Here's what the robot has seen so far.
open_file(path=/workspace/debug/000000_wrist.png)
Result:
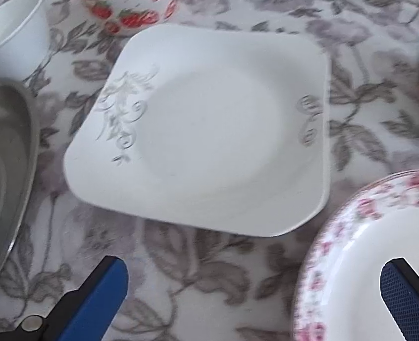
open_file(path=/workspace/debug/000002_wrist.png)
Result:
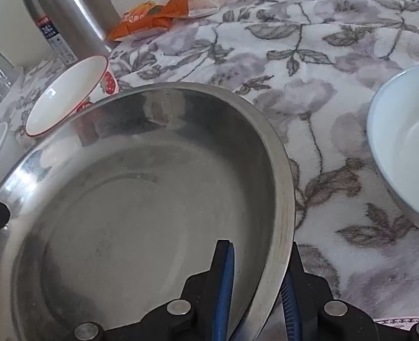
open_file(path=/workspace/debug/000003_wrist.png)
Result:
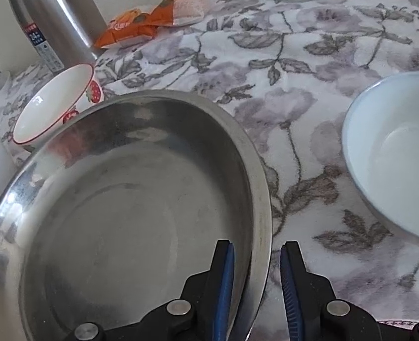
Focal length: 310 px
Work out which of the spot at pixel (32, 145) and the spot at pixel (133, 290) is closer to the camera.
spot at pixel (133, 290)
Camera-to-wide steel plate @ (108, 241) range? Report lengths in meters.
0.191
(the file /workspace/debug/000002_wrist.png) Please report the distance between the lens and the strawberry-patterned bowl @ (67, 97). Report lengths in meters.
0.332
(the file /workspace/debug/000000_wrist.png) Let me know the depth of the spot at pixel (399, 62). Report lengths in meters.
0.237
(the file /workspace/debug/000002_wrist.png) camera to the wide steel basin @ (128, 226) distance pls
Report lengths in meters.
0.187
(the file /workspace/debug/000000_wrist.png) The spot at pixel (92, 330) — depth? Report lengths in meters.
0.080
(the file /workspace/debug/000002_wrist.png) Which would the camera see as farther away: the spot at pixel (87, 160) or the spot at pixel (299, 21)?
spot at pixel (299, 21)
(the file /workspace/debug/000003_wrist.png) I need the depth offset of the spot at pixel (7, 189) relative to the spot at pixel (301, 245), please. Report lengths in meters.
0.050
